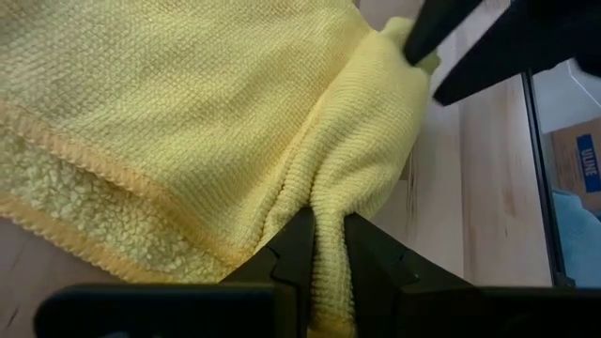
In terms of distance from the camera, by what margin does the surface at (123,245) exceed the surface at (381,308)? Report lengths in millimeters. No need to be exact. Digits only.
26
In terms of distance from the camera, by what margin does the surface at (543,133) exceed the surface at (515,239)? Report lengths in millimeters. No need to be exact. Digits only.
51
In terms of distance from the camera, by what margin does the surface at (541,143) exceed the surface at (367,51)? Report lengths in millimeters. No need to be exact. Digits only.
56
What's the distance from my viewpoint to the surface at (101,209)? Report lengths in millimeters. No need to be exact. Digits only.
95
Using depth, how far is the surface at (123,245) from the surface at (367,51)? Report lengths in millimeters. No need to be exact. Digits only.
131
